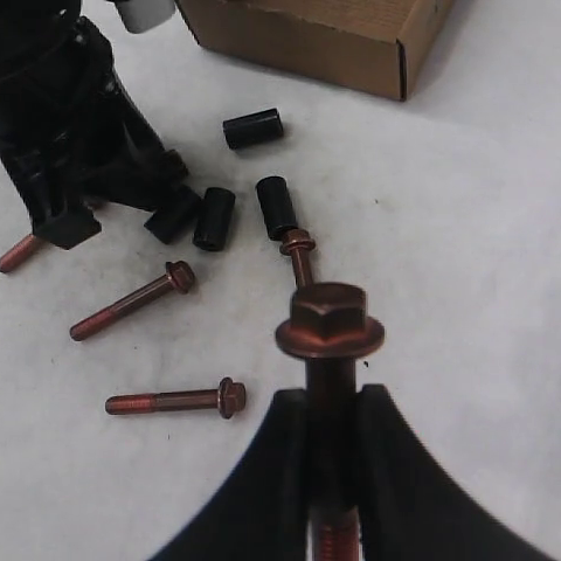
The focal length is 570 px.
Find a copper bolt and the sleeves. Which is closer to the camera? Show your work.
Copper bolt: at (330, 321), depth ≈ 9.5 cm
Sleeves: at (254, 127), depth ≈ 31.5 cm
Comparison: 9.5 < 31.5
Closer to the camera: copper bolt
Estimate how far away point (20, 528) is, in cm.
27.1
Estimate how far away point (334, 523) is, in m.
0.107
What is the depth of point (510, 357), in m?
0.269
